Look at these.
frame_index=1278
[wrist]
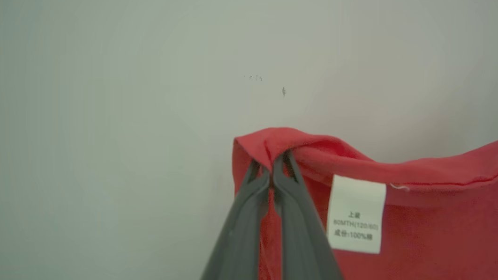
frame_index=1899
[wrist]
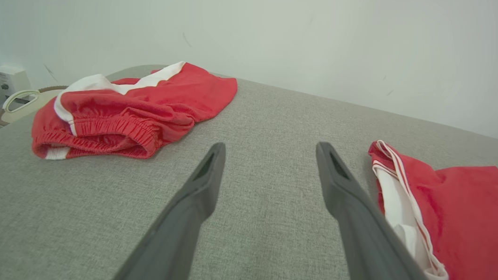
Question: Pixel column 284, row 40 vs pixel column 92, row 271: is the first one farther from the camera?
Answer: Yes

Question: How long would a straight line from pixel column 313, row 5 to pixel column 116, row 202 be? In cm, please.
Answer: 54.0

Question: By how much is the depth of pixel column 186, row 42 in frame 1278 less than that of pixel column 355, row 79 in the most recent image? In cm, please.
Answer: 35.8

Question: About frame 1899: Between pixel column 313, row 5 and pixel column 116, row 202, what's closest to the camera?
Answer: pixel column 116, row 202

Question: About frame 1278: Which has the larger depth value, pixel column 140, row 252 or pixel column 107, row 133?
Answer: pixel column 140, row 252

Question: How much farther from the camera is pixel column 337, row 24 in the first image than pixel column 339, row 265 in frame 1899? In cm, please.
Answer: 16.9

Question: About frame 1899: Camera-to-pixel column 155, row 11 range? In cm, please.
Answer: 57.0

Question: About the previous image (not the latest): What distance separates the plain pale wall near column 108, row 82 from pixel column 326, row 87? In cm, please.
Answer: 28.7

